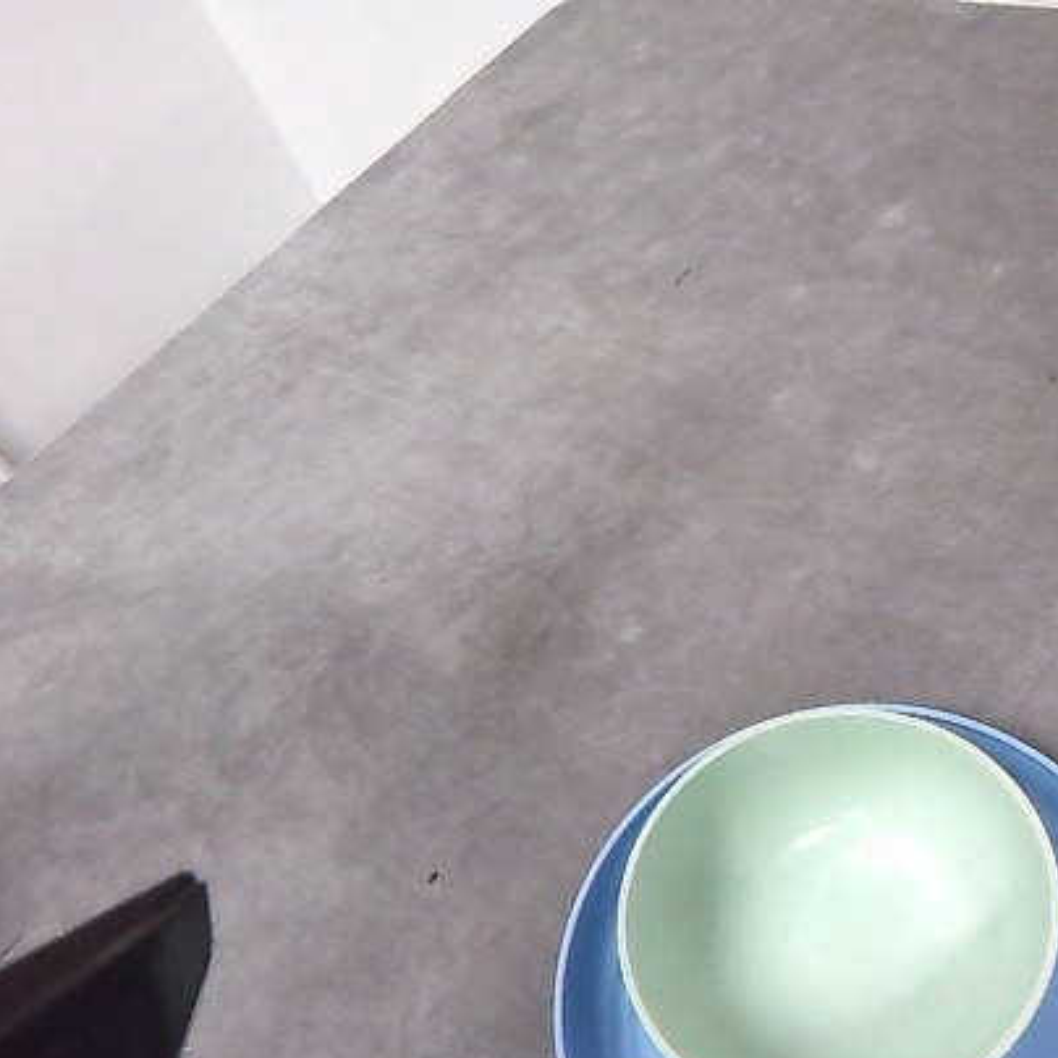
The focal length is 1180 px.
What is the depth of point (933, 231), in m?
0.613
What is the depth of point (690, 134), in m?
0.744
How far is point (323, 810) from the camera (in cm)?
51.9
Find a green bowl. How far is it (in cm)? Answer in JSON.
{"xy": [844, 891], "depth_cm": 41.4}
